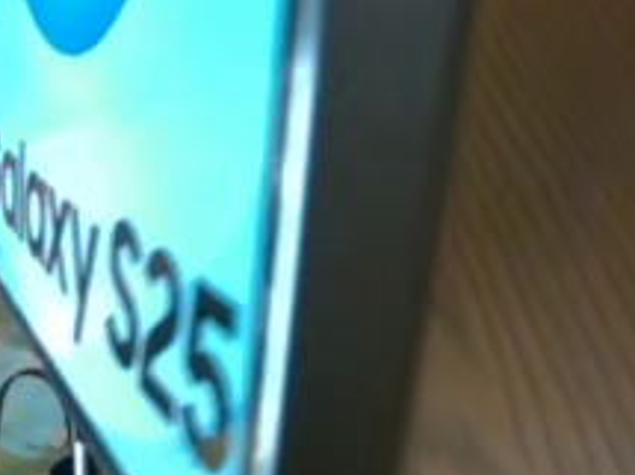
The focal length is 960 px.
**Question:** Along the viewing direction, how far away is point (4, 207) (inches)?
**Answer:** Approximately 3.4 in

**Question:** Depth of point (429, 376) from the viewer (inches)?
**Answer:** Approximately 13.5 in

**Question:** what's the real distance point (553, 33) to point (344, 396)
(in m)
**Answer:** Approximately 0.305 m

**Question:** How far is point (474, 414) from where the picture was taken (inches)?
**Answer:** Approximately 12.7 in

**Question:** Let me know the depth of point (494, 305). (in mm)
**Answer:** Approximately 326 mm

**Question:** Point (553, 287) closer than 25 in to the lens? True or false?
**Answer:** True

